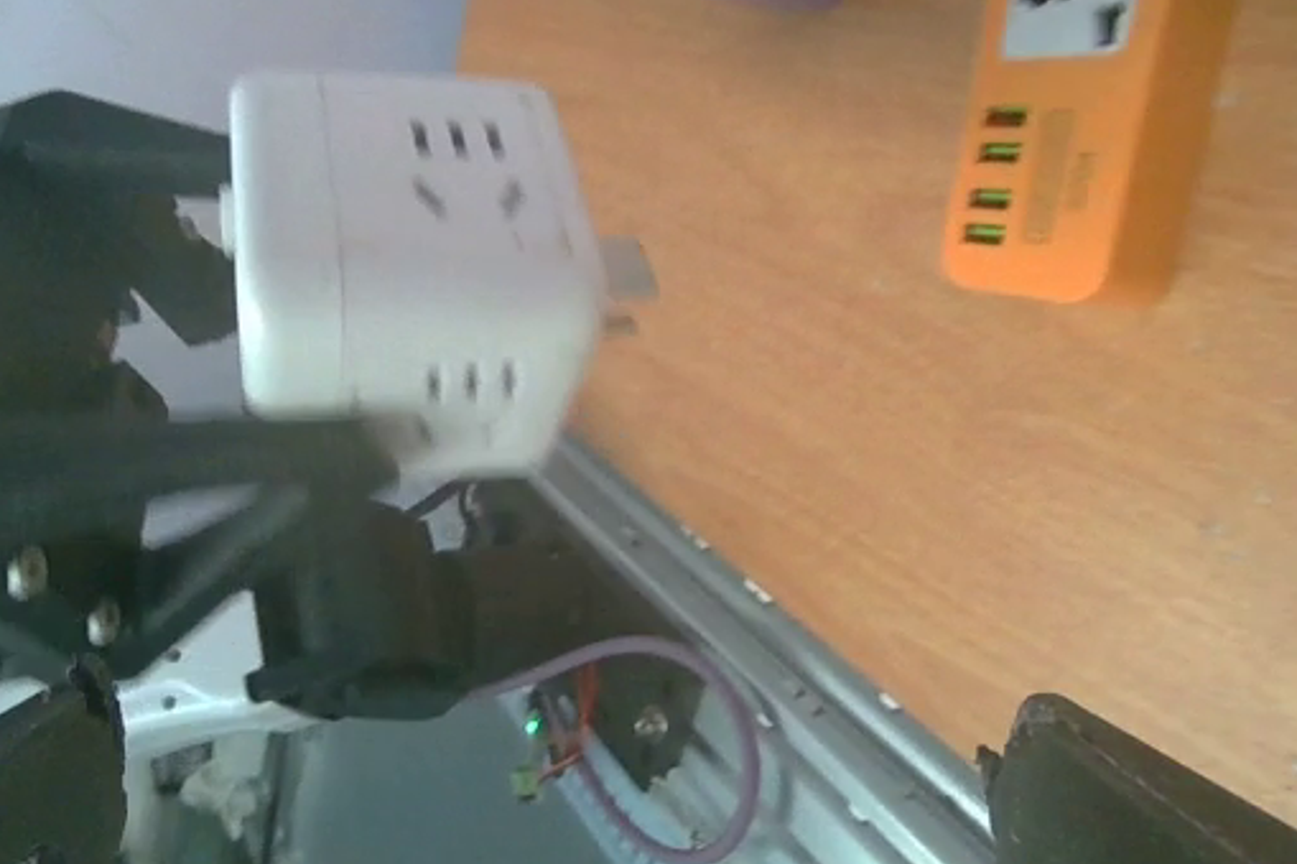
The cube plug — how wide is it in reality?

Roughly 0.06 meters.

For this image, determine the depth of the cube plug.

It's about 0.15 meters away.

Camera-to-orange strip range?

0.25 meters from the camera.

